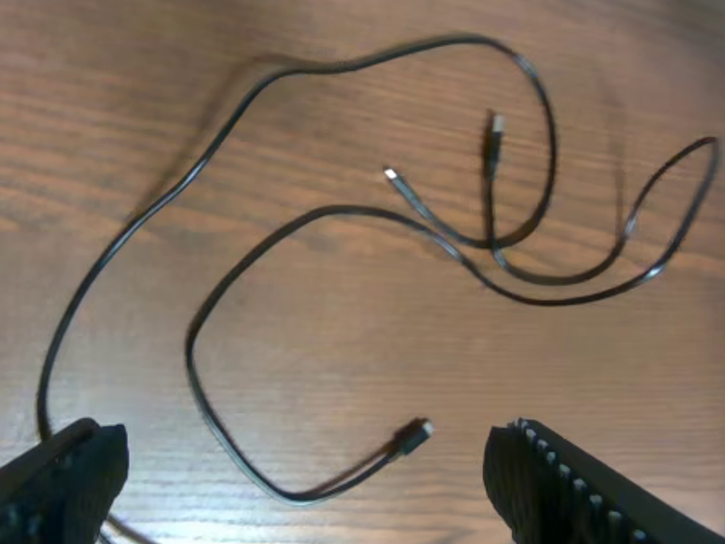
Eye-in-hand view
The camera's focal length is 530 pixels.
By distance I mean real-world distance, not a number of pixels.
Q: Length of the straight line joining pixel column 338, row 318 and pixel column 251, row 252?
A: Just about 6.9 centimeters.
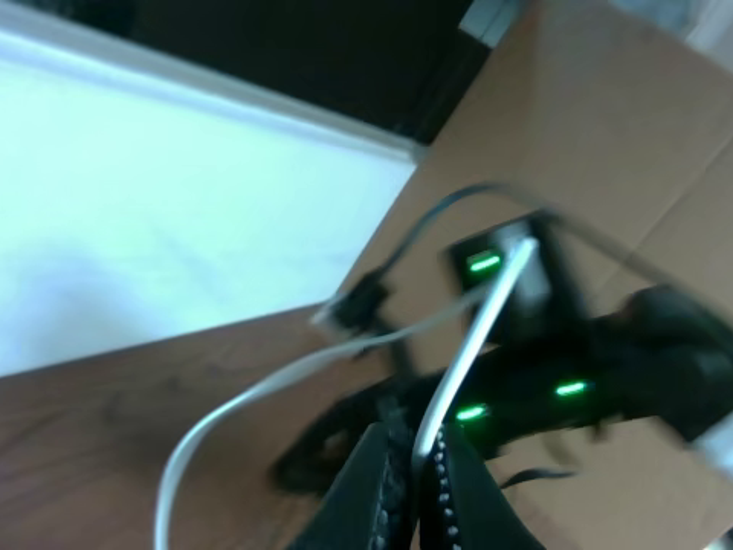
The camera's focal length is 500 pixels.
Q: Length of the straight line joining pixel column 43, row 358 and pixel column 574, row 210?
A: Just about 79.8 centimeters.
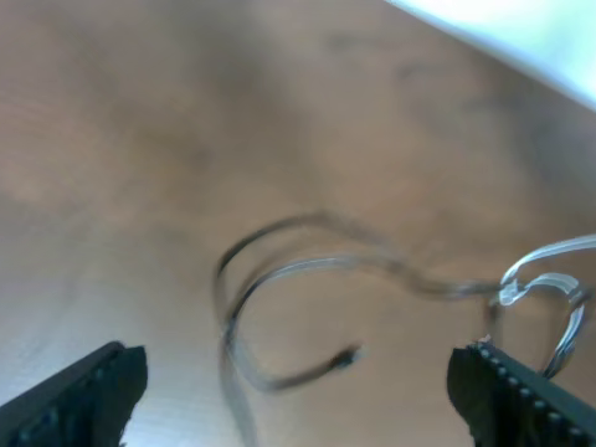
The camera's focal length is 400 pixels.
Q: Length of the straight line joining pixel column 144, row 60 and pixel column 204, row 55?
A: Just about 5.6 centimeters.
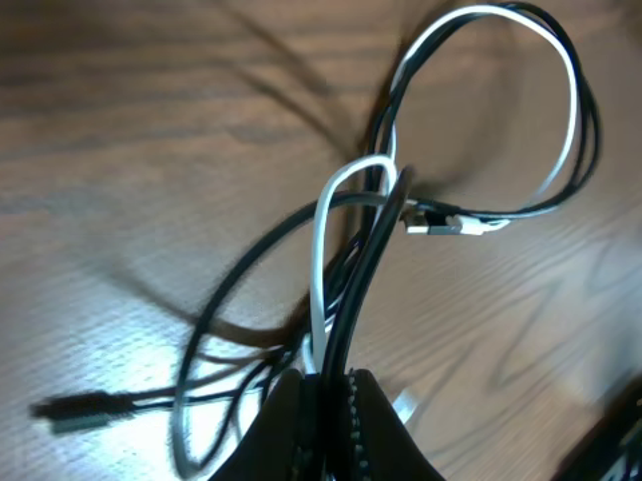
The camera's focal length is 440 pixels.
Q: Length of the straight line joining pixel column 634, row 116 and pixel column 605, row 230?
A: Just about 10.6 centimeters.
